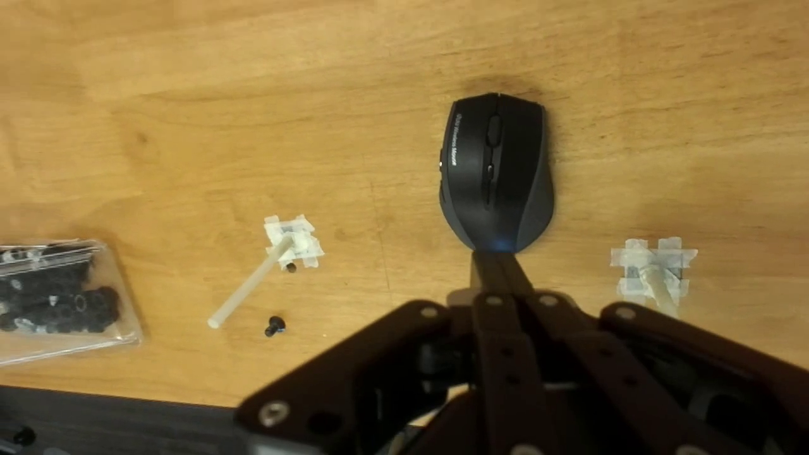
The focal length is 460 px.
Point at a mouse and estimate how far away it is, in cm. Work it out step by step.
Location: (495, 158)
Edge pixels: (441, 174), (550, 172)
Size in the image = sqrt((550 - 441)^2 + (174 - 172)^2) = 109 px
Real size ≈ 6.5 cm
Depth = focal length * real size / size in the image = 460 * 6.5 / 109 = 27.4 cm
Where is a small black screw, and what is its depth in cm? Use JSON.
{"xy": [276, 326], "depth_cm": 39.7}
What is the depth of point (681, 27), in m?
0.24
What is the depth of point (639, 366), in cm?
9.2
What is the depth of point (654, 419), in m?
0.08
